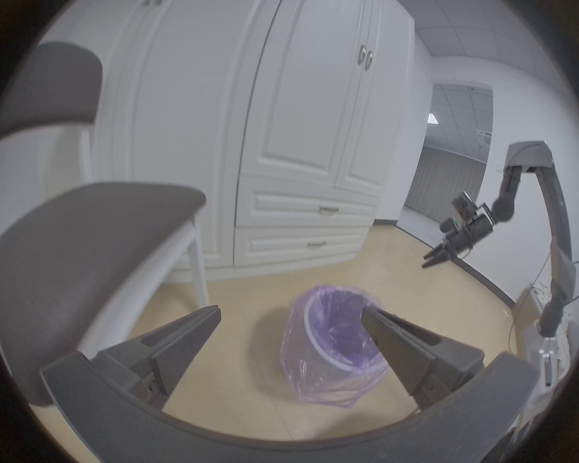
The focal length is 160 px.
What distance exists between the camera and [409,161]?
1.66 metres

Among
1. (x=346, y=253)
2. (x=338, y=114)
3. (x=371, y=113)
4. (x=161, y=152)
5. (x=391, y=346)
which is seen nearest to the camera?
(x=391, y=346)

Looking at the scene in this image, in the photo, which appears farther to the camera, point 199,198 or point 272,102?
point 272,102

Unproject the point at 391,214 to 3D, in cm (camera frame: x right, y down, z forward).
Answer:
(147.7, -26.1, 200.2)

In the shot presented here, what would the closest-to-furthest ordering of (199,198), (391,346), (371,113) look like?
1. (391,346)
2. (199,198)
3. (371,113)

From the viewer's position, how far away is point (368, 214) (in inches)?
33.03

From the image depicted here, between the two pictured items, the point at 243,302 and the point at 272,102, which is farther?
the point at 243,302

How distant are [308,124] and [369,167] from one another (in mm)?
391

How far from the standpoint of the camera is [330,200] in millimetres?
668

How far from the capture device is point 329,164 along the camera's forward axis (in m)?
0.58

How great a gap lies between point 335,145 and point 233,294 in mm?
724

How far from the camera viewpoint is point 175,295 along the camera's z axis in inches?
19.59

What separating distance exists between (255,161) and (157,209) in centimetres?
37.2

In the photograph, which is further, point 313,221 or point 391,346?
point 313,221

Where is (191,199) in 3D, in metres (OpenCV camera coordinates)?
(-0.159, -0.054, 0.226)

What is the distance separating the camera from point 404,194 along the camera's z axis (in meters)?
1.95

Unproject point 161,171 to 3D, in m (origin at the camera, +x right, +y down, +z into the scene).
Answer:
(-0.367, -0.174, 0.357)

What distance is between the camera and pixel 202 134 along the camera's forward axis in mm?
361

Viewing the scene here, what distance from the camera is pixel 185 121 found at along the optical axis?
322 mm

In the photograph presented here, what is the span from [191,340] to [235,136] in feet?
1.62

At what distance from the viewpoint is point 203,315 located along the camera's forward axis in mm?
77

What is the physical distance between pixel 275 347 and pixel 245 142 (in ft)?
2.12

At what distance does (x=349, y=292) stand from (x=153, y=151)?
0.67 meters
